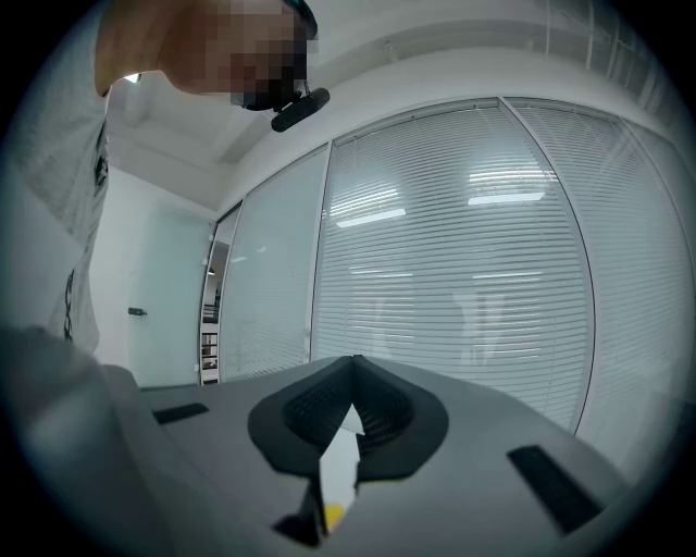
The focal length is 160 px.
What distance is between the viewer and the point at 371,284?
619 mm

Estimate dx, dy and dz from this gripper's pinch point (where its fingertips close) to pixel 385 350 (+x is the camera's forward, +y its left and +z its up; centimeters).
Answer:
(44.1, -13.4, -21.2)

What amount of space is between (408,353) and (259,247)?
106.7 centimetres

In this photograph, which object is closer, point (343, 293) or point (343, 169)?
point (343, 293)

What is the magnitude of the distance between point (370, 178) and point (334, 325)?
0.691 metres

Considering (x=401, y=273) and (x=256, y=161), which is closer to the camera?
(x=401, y=273)

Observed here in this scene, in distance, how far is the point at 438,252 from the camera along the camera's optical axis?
0.521 metres

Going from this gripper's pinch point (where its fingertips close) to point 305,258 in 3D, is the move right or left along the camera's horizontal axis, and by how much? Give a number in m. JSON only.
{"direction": "left", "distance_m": 0.215}

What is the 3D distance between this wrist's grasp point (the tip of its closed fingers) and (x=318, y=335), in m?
0.629

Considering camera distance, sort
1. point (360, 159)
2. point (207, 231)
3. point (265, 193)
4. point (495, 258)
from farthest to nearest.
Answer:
1. point (207, 231)
2. point (265, 193)
3. point (360, 159)
4. point (495, 258)

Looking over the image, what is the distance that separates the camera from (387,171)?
677 millimetres

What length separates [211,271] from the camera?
1.683 meters

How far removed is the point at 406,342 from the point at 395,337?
0.132ft

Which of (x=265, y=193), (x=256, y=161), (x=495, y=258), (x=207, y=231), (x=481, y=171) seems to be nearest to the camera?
(x=495, y=258)

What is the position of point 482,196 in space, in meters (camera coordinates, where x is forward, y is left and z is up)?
(0.466, -0.481, 0.290)

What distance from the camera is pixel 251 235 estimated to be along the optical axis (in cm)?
112.0

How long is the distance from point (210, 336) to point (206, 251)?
1.060m

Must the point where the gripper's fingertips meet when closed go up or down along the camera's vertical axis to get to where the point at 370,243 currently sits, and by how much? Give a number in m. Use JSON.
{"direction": "up", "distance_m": 0.187}

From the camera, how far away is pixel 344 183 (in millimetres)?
787

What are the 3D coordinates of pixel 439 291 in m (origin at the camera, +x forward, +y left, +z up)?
(0.499, -0.296, -0.048)

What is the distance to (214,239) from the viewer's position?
1754 mm

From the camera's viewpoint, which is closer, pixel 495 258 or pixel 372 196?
pixel 495 258

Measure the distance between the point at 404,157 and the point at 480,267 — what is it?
59.0 cm

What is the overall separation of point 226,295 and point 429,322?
4.713 feet

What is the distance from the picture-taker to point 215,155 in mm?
1659

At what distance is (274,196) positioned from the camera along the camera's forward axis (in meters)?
1.079

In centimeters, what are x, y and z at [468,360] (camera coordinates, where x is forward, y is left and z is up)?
(41.4, -36.9, -26.3)
